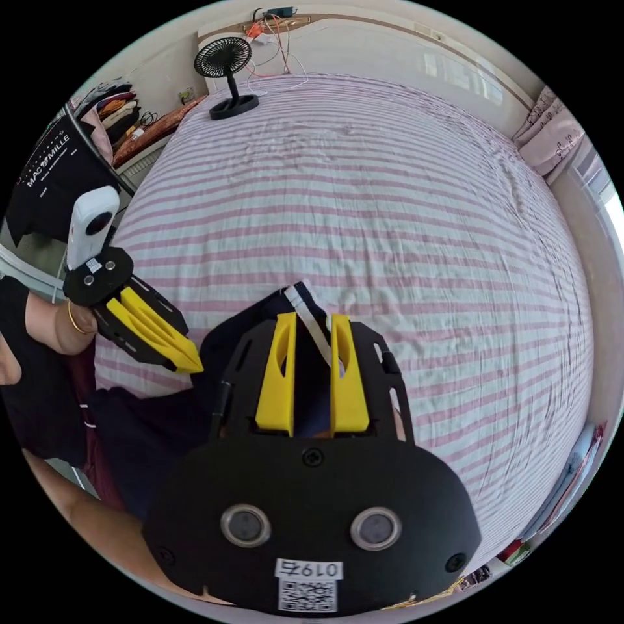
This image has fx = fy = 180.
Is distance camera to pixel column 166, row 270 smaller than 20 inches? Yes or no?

Yes

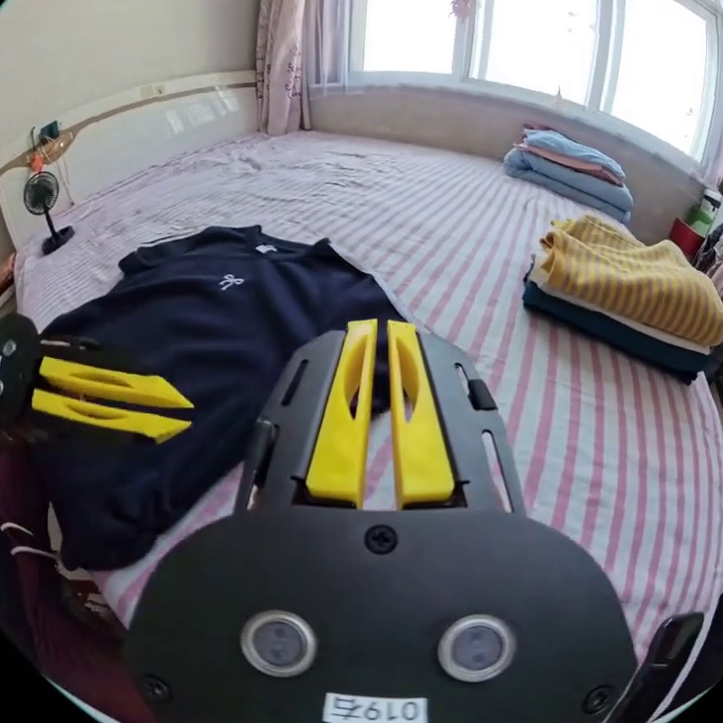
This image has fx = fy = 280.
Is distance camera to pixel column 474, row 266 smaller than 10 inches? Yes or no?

No

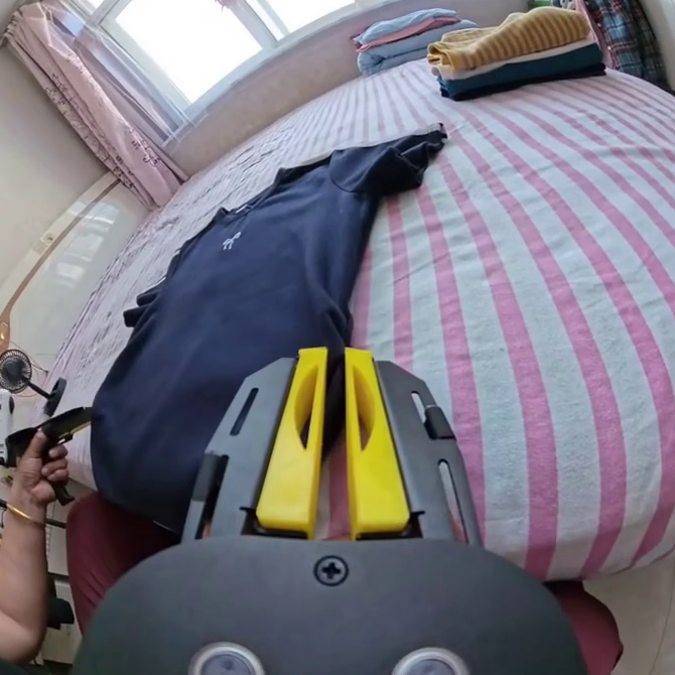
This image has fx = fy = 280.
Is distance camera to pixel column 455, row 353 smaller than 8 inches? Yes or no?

Yes

